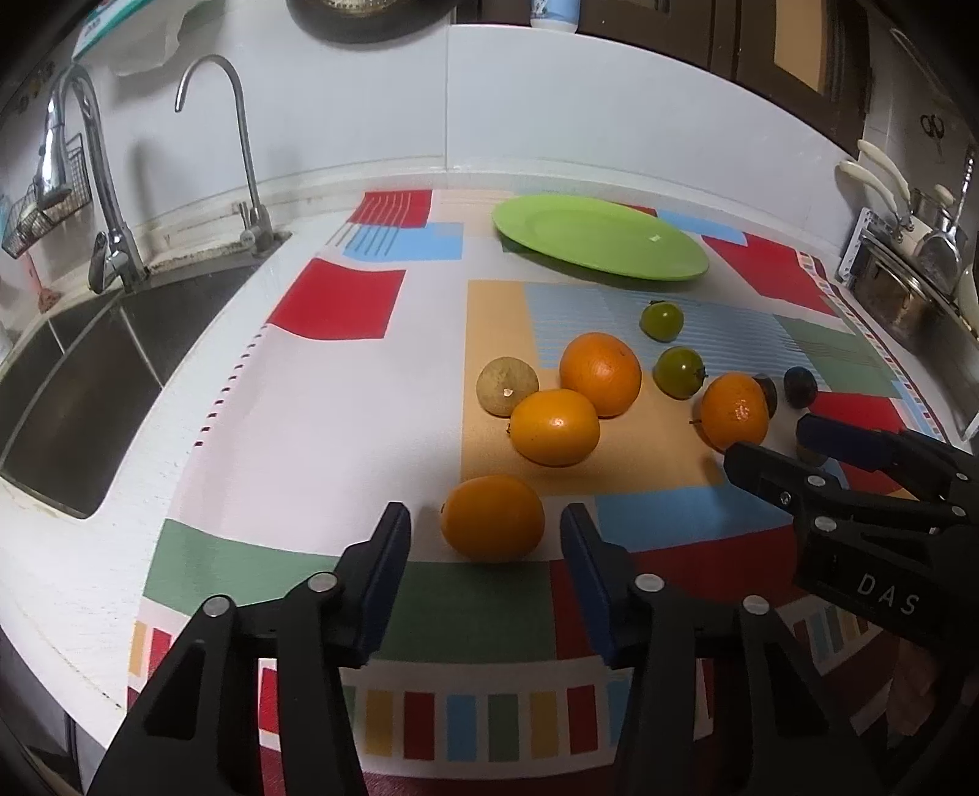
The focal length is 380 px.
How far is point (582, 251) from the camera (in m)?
0.311
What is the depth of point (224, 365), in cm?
20.1
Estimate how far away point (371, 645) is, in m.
0.068
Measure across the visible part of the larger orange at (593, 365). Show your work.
Real size ≈ 4.0 cm
Endpoints: (568, 345), (635, 398)
Size in pixels = √((635 − 568)² + (398 − 345)²) = 85 px
